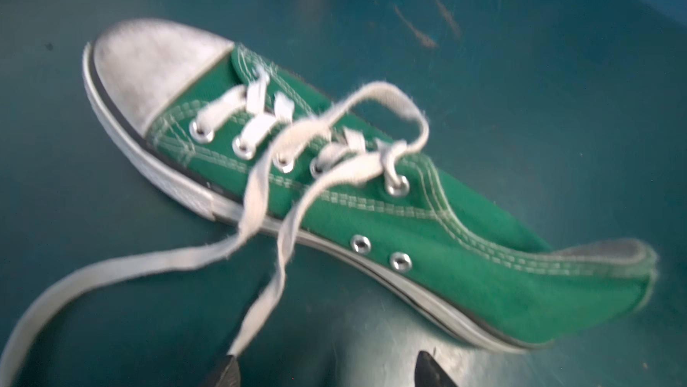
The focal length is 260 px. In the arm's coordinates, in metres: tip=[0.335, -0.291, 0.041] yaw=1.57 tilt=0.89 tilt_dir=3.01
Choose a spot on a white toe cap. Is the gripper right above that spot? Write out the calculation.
White toe cap: at (152, 55)
Where the gripper would land: (312, 352)
Gap right in the picture: about -0.078 m
Gap up in the picture: about 0.114 m
Picture right, in the arm's axes = (cos(yaw), sin(yaw)) = (cos(1.57), sin(1.57)) = (0.001, 1.000)
Picture up, in the arm's axes = (-sin(yaw), cos(yaw)) = (-1.000, 0.001)
Move = gap right * picture right + gap up * picture up = -0.078 * (0.001, 1.000) + 0.114 * (-1.000, 0.001) = (-0.114, -0.078) m
Goal = tip + move = (0.335, -0.291) + (-0.114, -0.078) = (0.221, -0.369) m
Distance to move = sqrt((-0.114)^2 + (-0.078)^2) = 0.138 m
Lined up (within 0.02 m)? 0.138 >= 0.02, so no
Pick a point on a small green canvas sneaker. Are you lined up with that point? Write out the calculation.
Small green canvas sneaker: at (267, 156)
Where the gripper would land: (312, 352)
Gap right in the picture: about -0.024 m
Gap up in the picture: about 0.068 m
Picture right, in the arm's axes = (cos(yaw), sin(yaw)) = (cos(1.57), sin(1.57)) = (0.001, 1.000)
Picture up, in the arm's axes = (-sin(yaw), cos(yaw)) = (-1.000, 0.001)
Move = gap right * picture right + gap up * picture up = -0.024 * (0.001, 1.000) + 0.068 * (-1.000, 0.001) = (-0.068, -0.024) m
Goal = tip + move = (0.335, -0.291) + (-0.068, -0.024) = (0.267, -0.315) m
Distance to move = sqrt((-0.068)^2 + (-0.024)^2) = 0.072 m
Lined up (within 0.02 m)? 0.072 >= 0.02, so no
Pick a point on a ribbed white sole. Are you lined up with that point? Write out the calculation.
Ribbed white sole: at (203, 201)
Where the gripper would land: (312, 352)
Gap right in the picture: about -0.053 m
Gap up in the picture: about 0.060 m
Picture right, in the arm's axes = (cos(yaw), sin(yaw)) = (cos(1.57), sin(1.57)) = (0.001, 1.000)
Picture up, in the arm's axes = (-sin(yaw), cos(yaw)) = (-1.000, 0.001)
Move = gap right * picture right + gap up * picture up = -0.053 * (0.001, 1.000) + 0.060 * (-1.000, 0.001) = (-0.060, -0.053) m
Goal = tip + move = (0.335, -0.291) + (-0.060, -0.053) = (0.275, -0.344) m
Distance to move = sqrt((-0.060)^2 + (-0.053)^2) = 0.080 m
Lined up (within 0.02 m)? 0.080 >= 0.02, so no
